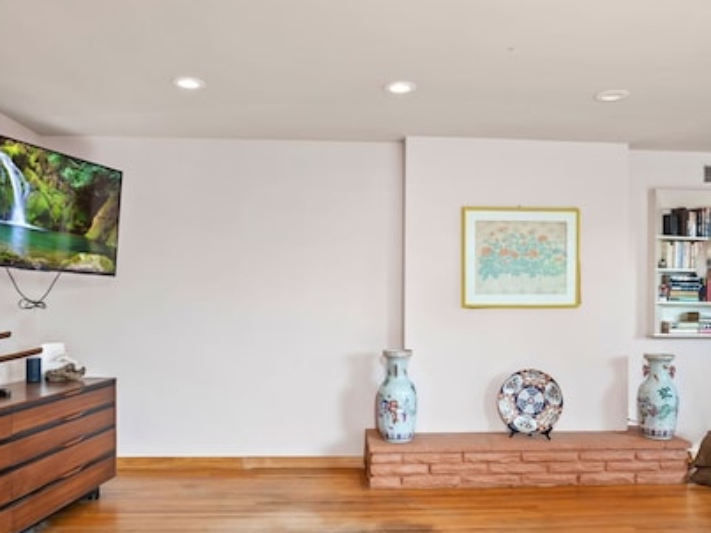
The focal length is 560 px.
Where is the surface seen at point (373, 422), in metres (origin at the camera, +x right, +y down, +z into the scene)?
(0.14, 1.24, 4.30)

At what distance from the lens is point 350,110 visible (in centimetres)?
371

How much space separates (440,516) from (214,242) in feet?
8.51

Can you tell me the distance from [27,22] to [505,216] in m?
3.17

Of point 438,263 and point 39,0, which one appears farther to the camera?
point 438,263

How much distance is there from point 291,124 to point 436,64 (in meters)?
1.36

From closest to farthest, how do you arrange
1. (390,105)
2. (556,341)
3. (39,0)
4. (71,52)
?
(39,0) < (71,52) < (390,105) < (556,341)

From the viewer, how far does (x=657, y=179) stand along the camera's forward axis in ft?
15.0

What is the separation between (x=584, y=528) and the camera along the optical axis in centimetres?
299

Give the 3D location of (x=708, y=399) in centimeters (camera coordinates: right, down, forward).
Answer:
(291, 110, 441)

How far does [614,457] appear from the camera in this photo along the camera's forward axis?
3.77 m

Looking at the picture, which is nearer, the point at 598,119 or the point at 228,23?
the point at 228,23

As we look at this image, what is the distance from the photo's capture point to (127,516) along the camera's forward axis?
3.27 meters

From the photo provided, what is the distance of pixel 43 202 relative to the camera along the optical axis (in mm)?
3440

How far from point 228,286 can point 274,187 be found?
846 mm

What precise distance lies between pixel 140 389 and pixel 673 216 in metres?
4.45

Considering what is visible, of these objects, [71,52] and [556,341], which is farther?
[556,341]

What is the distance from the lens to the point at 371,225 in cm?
443

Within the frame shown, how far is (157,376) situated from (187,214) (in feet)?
4.17

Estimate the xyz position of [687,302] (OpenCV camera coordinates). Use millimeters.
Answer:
(2711, 301, 4443)

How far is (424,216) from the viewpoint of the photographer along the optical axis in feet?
14.1

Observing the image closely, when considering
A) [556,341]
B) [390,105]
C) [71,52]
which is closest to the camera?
[71,52]

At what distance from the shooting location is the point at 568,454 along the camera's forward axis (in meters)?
3.78
